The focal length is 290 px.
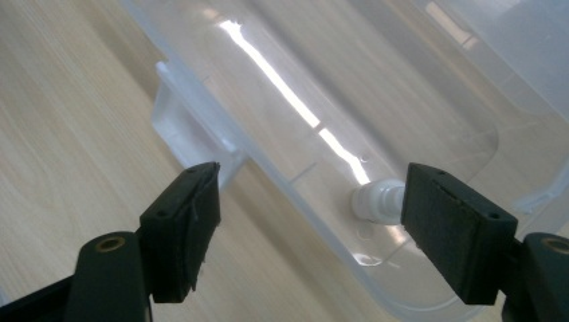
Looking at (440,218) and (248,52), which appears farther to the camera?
(248,52)

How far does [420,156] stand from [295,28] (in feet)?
0.515

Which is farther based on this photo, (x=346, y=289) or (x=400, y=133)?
(x=400, y=133)

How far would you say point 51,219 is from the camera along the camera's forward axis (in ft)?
0.768

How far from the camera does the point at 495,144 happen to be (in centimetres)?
25.0

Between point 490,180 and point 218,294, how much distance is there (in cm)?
24.3

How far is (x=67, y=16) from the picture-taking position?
0.854 ft

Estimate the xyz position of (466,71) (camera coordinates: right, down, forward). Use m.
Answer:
(0.164, -0.080, 0.260)

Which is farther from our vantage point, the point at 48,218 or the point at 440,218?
the point at 48,218

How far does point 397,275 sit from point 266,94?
18.4cm

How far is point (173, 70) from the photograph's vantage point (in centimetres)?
15.0

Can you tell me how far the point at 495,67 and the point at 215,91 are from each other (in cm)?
25.2

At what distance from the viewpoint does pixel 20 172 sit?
0.239m

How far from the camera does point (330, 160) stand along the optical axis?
9.64 inches

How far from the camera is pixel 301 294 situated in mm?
228

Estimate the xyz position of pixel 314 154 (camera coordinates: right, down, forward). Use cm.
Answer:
(2.6, -0.5, 24.5)

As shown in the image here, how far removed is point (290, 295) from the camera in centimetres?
22.8

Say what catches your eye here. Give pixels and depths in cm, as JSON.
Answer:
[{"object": "small white cap", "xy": [375, 200], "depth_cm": 18.8}]
